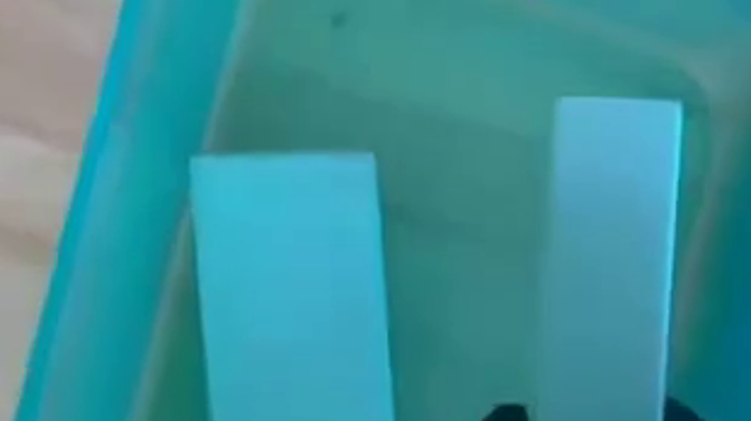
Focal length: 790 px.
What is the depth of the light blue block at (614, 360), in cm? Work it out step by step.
Physical span ≈ 1.4 cm
Endpoints: (538, 356), (664, 364)
Apparent span = √((664 − 538)² + (364 − 356)²) = 126 px
Depth = focal length × physical span ÷ apparent span = 790 × 1.4 ÷ 126 = 8.8 cm
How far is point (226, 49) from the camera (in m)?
0.157
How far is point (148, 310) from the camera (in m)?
0.155
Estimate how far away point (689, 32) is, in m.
0.188
